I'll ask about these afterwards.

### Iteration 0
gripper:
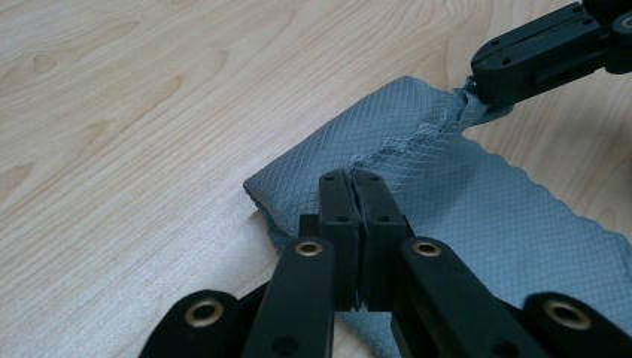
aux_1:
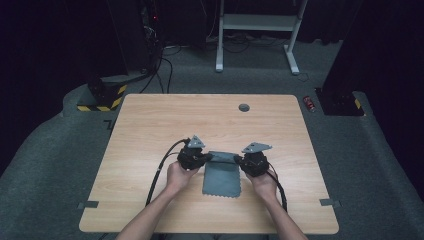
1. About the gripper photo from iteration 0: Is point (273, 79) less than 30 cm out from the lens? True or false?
true

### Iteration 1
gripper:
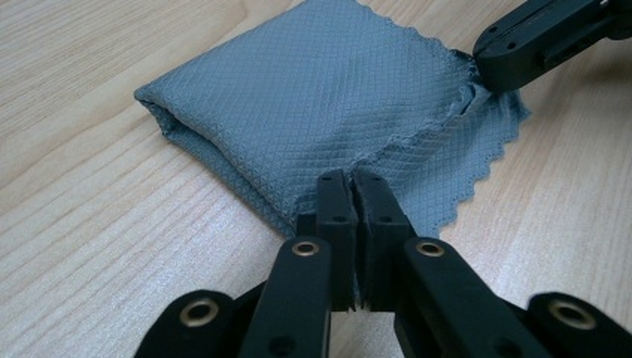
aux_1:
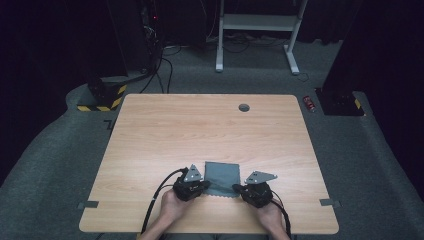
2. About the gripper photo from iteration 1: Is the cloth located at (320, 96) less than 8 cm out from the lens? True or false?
false
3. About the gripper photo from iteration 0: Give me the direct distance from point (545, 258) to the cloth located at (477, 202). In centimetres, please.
roughly 3.8 cm
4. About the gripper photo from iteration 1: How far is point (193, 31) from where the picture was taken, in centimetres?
Depth: 16.5 cm.
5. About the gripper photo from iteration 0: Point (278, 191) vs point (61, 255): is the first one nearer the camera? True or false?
true
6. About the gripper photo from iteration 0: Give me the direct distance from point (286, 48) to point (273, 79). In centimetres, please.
My estimate is 3.1 cm.
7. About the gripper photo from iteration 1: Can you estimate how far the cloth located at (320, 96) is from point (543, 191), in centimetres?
9.9 cm or so.
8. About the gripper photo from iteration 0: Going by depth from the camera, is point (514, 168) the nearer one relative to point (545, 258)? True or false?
false
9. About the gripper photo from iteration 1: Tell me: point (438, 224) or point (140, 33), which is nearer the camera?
Point (438, 224) is the nearer one.
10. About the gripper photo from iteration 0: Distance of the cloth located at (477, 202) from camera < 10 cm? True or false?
false
